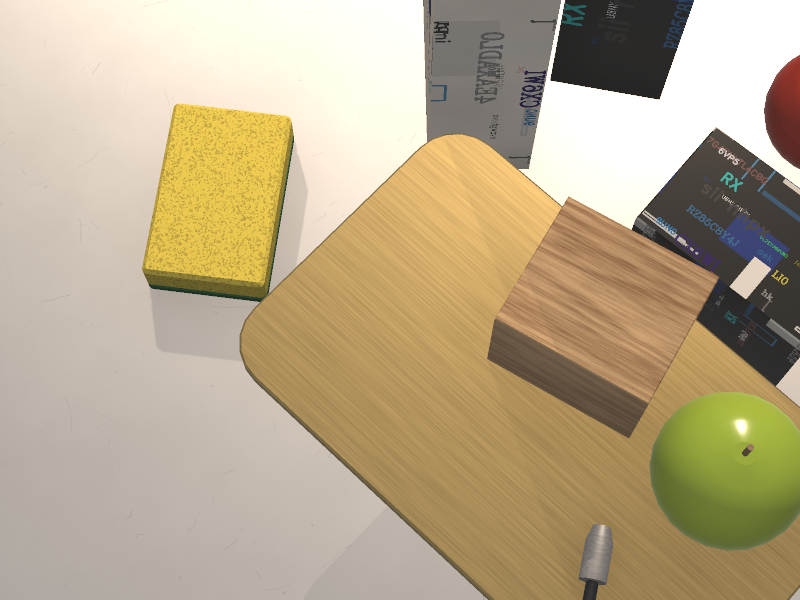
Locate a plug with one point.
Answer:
[596, 560]

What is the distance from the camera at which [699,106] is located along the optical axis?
81.9 cm

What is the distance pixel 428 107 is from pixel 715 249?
16.5 cm

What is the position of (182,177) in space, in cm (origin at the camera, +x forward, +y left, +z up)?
(77.8, 11.0, 6.2)

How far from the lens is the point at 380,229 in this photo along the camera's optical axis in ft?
2.333

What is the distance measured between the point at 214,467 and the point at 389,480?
0.119 m

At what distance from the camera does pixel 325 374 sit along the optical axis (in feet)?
2.257

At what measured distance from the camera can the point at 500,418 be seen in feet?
2.235

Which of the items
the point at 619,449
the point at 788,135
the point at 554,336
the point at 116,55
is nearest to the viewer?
the point at 554,336

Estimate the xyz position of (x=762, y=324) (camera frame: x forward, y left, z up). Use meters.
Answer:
(0.698, -0.165, -0.011)

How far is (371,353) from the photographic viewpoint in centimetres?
69.1

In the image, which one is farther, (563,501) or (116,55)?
(116,55)

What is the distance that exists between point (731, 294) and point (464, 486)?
0.493 ft

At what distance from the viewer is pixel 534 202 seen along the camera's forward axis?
2.348ft

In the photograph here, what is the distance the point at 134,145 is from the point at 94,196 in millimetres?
35

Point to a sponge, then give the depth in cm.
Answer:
(219,202), 77.3 cm

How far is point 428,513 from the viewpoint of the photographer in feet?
2.189

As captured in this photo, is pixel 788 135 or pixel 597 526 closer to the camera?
pixel 597 526

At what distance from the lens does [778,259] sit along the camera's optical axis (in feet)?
2.289
